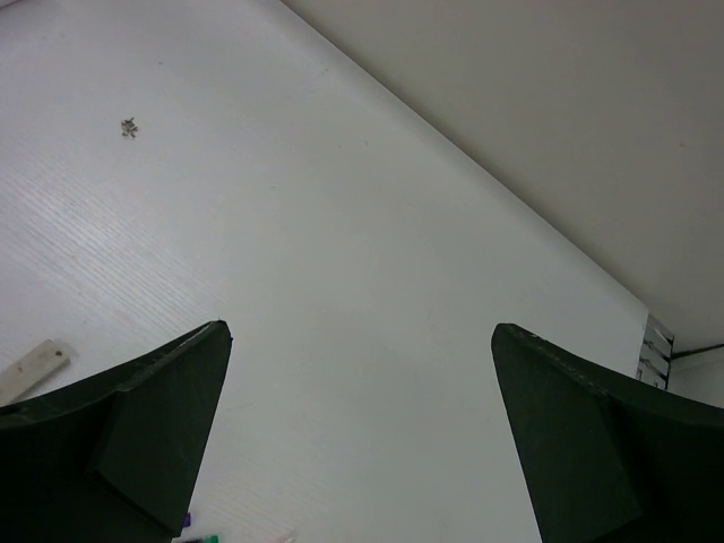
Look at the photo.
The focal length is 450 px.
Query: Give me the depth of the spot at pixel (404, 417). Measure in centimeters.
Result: approximately 41.1 cm
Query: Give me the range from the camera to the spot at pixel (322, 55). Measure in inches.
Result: approximately 20.7 in
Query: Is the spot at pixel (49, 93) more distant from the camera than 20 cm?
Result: yes
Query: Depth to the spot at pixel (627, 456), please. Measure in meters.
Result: approximately 0.072 m
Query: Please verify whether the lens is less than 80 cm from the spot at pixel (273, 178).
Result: yes
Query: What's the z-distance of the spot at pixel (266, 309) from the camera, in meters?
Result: approximately 0.396 m
